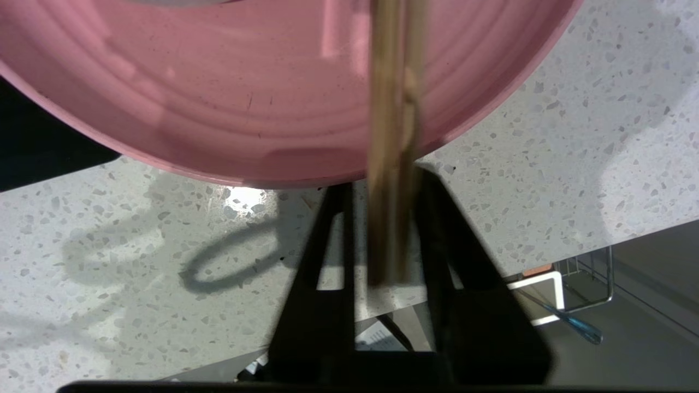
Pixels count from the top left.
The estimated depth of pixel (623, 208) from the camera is 15.9cm.
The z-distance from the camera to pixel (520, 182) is 15.1cm.
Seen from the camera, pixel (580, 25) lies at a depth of 13.8cm.
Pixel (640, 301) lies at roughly 59.0cm from the camera.
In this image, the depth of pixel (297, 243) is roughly 15.4cm.
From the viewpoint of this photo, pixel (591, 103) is 14.5cm away.
